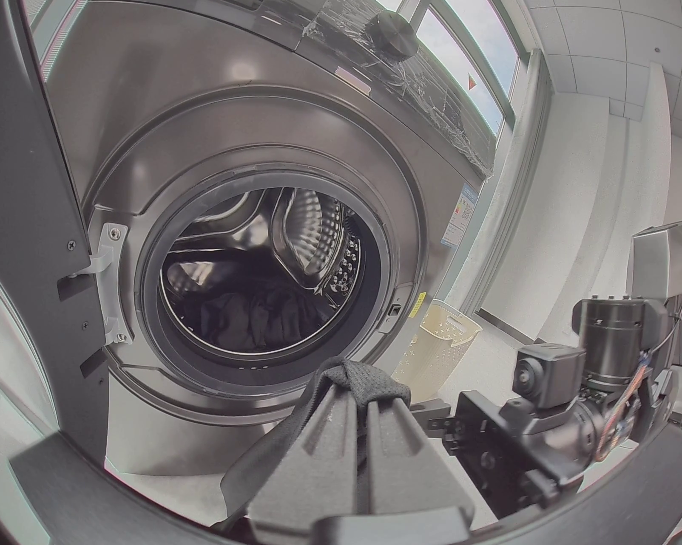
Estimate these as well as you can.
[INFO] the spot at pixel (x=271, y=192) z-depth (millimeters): 456
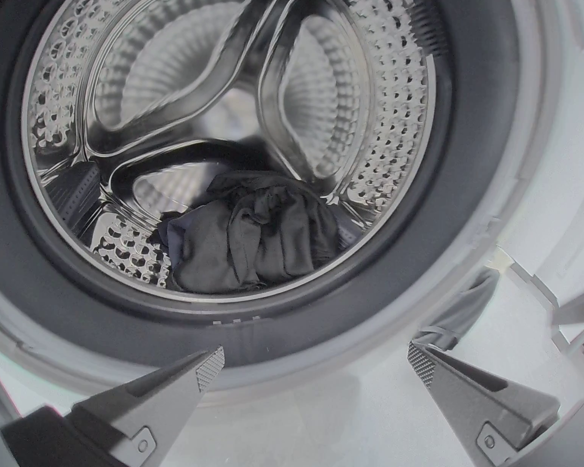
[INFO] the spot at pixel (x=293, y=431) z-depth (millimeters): 290
